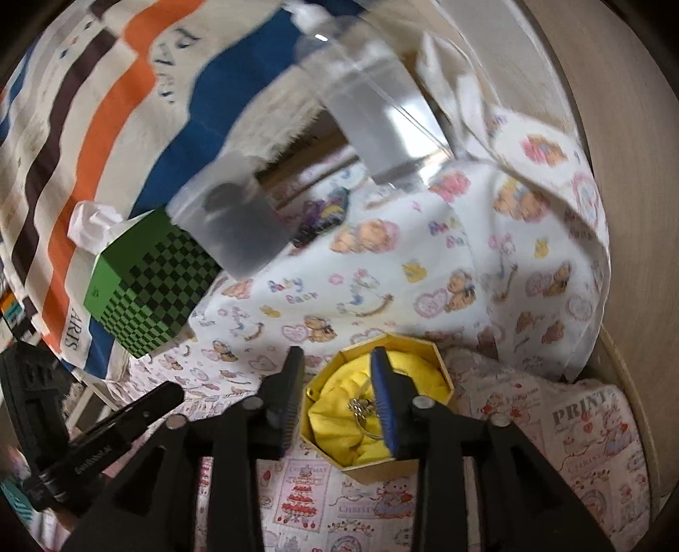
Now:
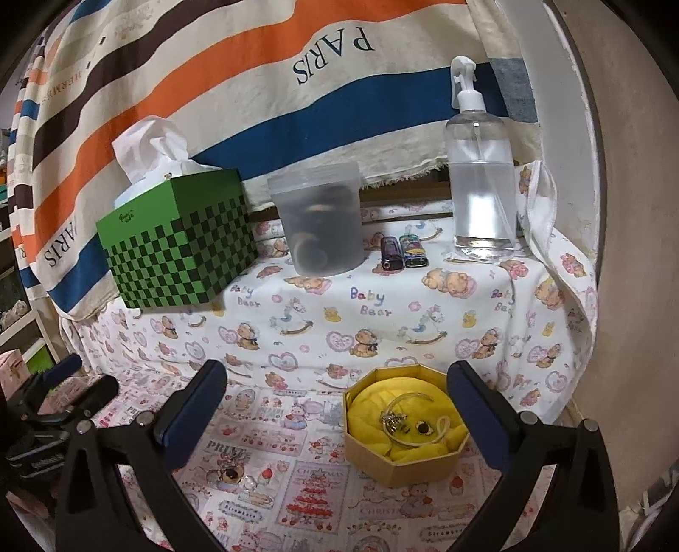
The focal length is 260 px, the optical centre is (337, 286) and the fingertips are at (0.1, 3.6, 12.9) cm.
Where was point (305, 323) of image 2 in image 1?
[257, 325]
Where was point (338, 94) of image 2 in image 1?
[197, 97]
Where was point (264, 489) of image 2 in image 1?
[265, 490]
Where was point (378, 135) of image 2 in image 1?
[243, 112]
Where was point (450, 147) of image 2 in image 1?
[321, 78]
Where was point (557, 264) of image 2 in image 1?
[514, 158]
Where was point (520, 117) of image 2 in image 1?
[373, 2]
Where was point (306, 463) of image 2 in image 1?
[296, 460]
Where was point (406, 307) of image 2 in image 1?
[328, 283]
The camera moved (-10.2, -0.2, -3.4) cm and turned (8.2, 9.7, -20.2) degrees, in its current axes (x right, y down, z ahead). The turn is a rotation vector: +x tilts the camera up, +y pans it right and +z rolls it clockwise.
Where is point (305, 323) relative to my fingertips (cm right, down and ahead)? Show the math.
Same point in image 1: (257, 325)
Lens distortion: small
Without the rotation = (257, 325) rotated by (-8.2, -9.7, 20.2) degrees = (187, 326)
Parallax in x = 187 − 305 = -118 px
Pixels from centre = 187 − 337 = -150 px
Depth = (focal length × move right − pixels from centre × move ahead) / parallax = (260 × (-10.2) − (-150) × (-3.4)) / (-118) = (-2652 − 510) / (-118) = -3162 / (-118) = 26.8 cm
Right of the camera = (x − centre x) × depth / focal length = (305 − 337) × 26.8 / 260 = -3.3 cm
Down from the camera = (y − centre y) × depth / focal length = (323 − 286) × 26.8 / 260 = 3.8 cm
From the fingertips = (right, down, depth) − fingertips = (-3.3, 3.8, 26.8) − (0.1, 3.6, 12.9) = (-3.4, 0.2, 13.9) cm
Between the fingers? no
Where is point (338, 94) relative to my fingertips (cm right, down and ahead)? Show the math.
Same point in image 1: (197, 97)
Lens distortion: too large to triangulate
Depth ≈ 21.8 cm
Right of the camera ≈ 0.1 cm
Down from the camera ≈ -20.1 cm
From the fingertips = (right, down, depth) − fingertips = (0.1, -20.1, 21.8) − (0.1, 3.6, 12.9) = (0.0, -23.7, 8.9) cm
Between the fingers? no
